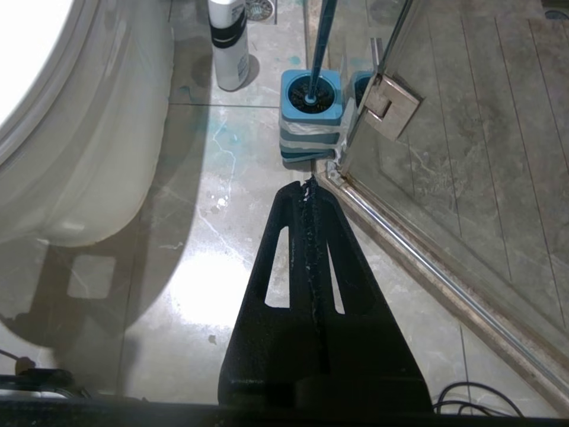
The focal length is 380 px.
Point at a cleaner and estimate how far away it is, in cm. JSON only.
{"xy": [232, 21], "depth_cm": 65.4}
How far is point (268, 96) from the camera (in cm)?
84.0
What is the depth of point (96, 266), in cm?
69.6
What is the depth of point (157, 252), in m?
0.705
